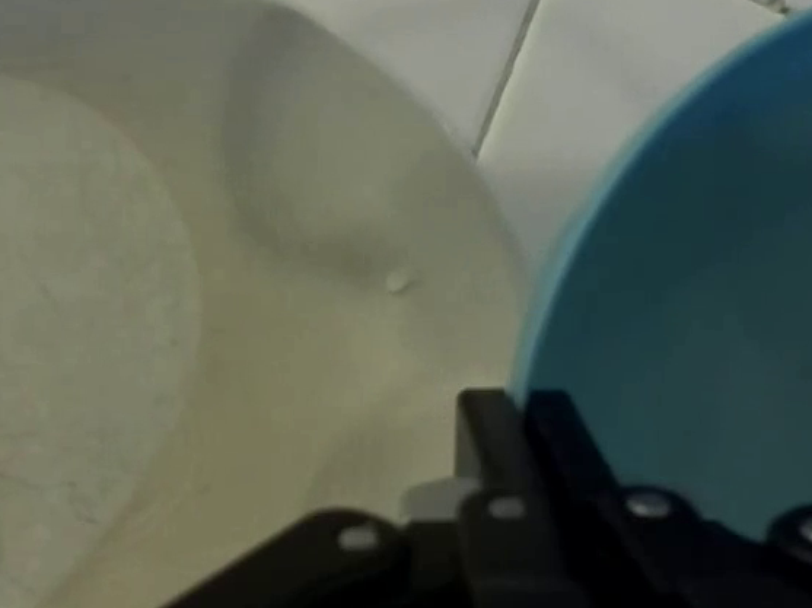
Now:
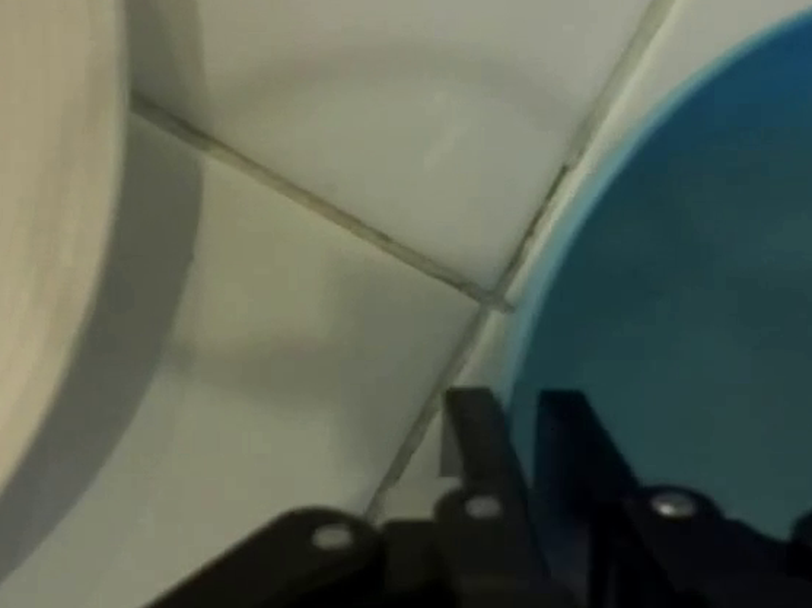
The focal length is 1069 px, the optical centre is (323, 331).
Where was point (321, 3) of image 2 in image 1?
hidden
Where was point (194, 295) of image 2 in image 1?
hidden
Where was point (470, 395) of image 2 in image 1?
on the gripper
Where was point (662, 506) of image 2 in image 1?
on the gripper
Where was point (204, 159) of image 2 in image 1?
hidden
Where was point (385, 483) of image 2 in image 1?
hidden
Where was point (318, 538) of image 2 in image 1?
on the gripper
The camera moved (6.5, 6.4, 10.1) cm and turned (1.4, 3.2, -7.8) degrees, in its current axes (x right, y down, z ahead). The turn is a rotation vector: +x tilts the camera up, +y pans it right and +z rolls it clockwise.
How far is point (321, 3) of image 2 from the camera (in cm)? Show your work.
In image 1: hidden, so can't triangulate
Depth by eye ≈ 18.5 cm
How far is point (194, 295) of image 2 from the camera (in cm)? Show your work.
In image 1: hidden, so can't triangulate
Depth by eye ≈ 19.3 cm
